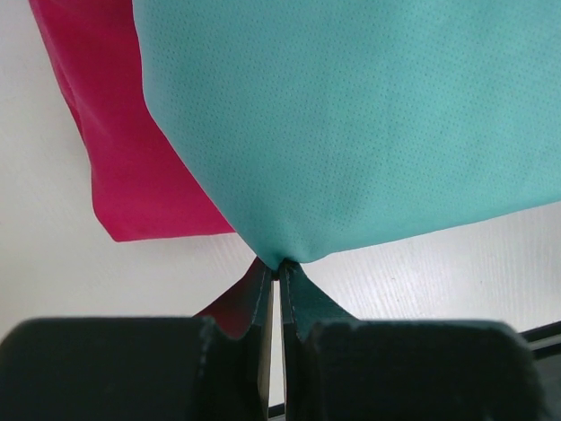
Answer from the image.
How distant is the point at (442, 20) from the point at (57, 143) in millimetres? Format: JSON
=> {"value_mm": 243}
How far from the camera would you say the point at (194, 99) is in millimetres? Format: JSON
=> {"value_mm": 127}
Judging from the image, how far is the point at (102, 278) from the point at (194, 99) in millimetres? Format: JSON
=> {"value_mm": 216}
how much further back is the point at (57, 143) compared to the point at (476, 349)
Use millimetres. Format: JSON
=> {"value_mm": 211}
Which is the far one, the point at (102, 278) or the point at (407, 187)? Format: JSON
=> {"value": "point at (102, 278)"}
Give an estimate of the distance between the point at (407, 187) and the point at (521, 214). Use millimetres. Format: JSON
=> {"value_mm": 191}
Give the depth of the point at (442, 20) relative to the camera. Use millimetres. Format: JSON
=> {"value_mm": 131}
